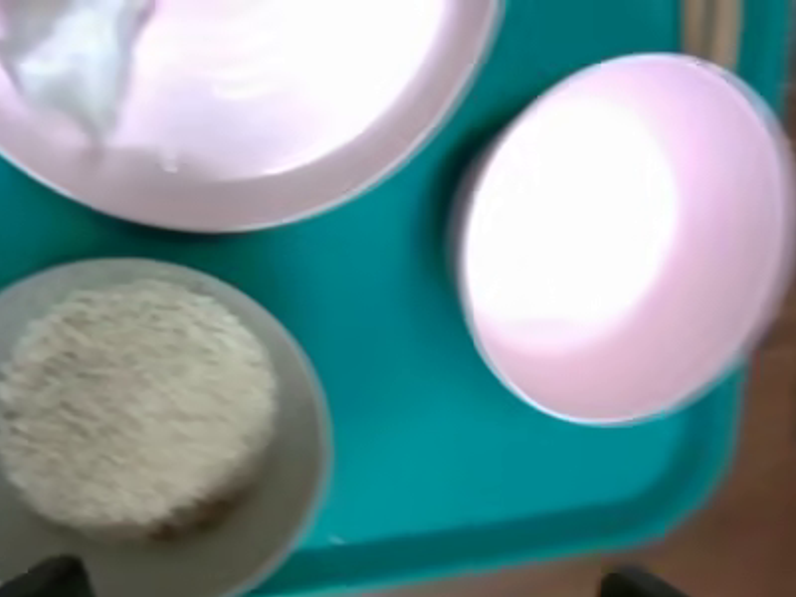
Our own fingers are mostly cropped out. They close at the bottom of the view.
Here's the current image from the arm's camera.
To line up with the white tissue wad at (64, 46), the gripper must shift left.
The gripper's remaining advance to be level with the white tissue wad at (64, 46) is 149 mm.
